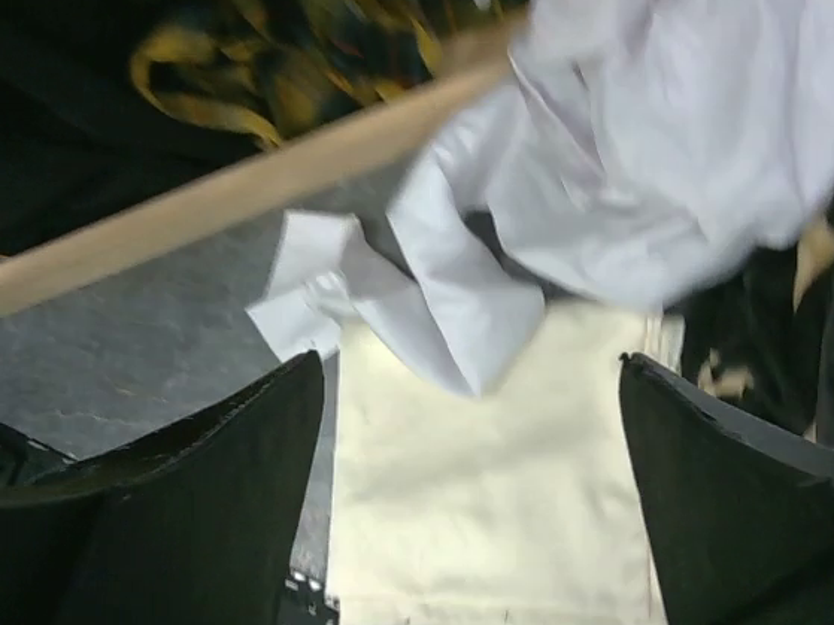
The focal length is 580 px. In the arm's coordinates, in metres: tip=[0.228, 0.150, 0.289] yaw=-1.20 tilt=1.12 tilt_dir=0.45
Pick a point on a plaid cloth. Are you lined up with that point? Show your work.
Plaid cloth: at (279, 41)
Where the gripper would land, going straight down: (532, 417)
Offset right in the image ≈ -0.155 m
Offset up in the image ≈ 0.242 m
Image right, in the arm's axes = (cos(yaw), sin(yaw)) = (cos(-1.20), sin(-1.20)) = (0.362, -0.932)
Image up, in the arm's axes = (-sin(yaw), cos(yaw)) = (0.932, 0.362)
Move = offset right · image right + offset up · image up = -0.155 · (0.362, -0.932) + 0.242 · (0.932, 0.362) = (0.169, 0.232) m
New position = tip + move = (0.228, 0.150) + (0.169, 0.232) = (0.397, 0.382) m
Length of the move = √(0.169² + 0.232²) = 0.287 m
Lined up (within 0.02 m)? 0.287 ≥ 0.02, so no
